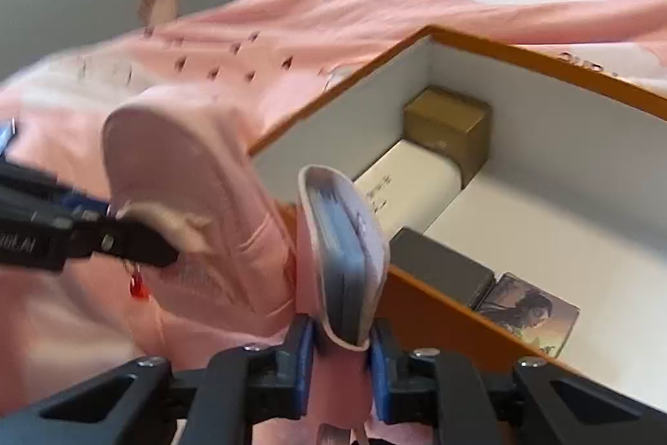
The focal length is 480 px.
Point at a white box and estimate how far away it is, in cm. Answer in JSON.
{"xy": [409, 181], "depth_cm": 35.7}
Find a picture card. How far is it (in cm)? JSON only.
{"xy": [531, 315], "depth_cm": 26.7}
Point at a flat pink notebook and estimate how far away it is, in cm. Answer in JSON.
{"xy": [345, 243], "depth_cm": 12.8}
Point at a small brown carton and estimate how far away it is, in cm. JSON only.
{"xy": [445, 121], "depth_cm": 35.9}
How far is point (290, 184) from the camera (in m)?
0.307
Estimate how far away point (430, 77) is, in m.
0.379
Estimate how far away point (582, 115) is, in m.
0.309
